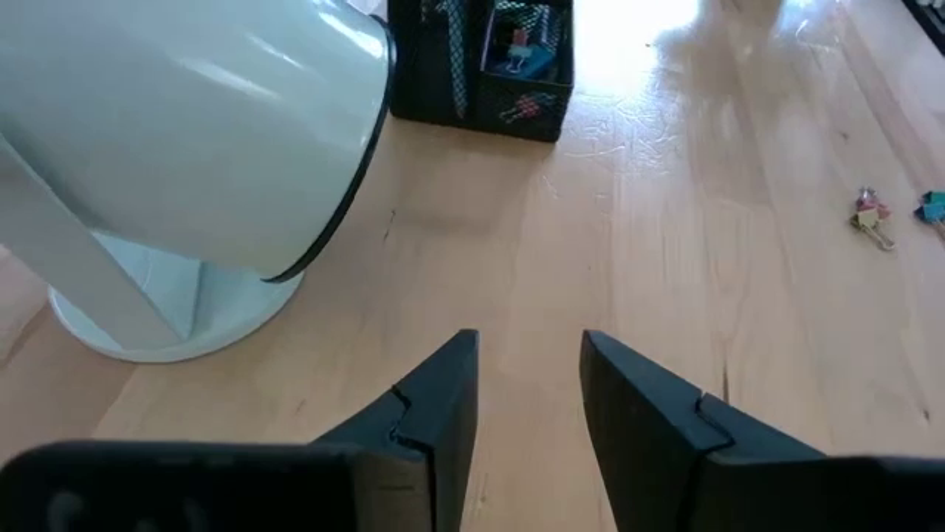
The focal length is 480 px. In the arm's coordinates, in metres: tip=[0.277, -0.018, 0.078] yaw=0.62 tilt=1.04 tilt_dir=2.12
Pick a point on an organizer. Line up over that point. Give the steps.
Organizer: pixel (474, 86)
Where the gripper would land: (477, 468)
Gap right in the image ≈ -0.006 m
Gap up in the image ≈ 0.198 m
Image right, in the arm's axes = (cos(yaw), sin(yaw)) = (cos(0.62), sin(0.62)) = (0.814, 0.581)
Image up, in the arm's axes = (-sin(yaw), cos(yaw)) = (-0.581, 0.814)
Move = gap right * image right + gap up * image up = -0.006 * (0.814, 0.581) + 0.198 * (-0.581, 0.814) = (-0.120, 0.158) m
New position = tip + move = (0.277, -0.018) + (-0.120, 0.158) = (0.157, 0.140) m
Length of the move = sqrt((-0.120)^2 + 0.158^2) = 0.198 m
Lined up already (within 0.02 m)? 0.198 >= 0.02, so no
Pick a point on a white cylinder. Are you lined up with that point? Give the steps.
White cylinder: pixel (192, 110)
Where the gripper would land: (477, 468)
Gap right in the image ≈ -0.085 m
Gap up in the image ≈ 0.053 m
Image right, in the arm's axes = (cos(yaw), sin(yaw)) = (cos(0.62), sin(0.62)) = (0.814, 0.581)
Image up, in the arm's axes = (-sin(yaw), cos(yaw)) = (-0.581, 0.814)
Move = gap right * image right + gap up * image up = -0.085 * (0.814, 0.581) + 0.053 * (-0.581, 0.814) = (-0.100, -0.006) m
New position = tip + move = (0.277, -0.018) + (-0.100, -0.006) = (0.177, -0.024) m
Length of the move = sqrt((-0.100)^2 + (-0.006)^2) = 0.100 m
Lined up (within 0.02 m)? 0.100 >= 0.02, so no
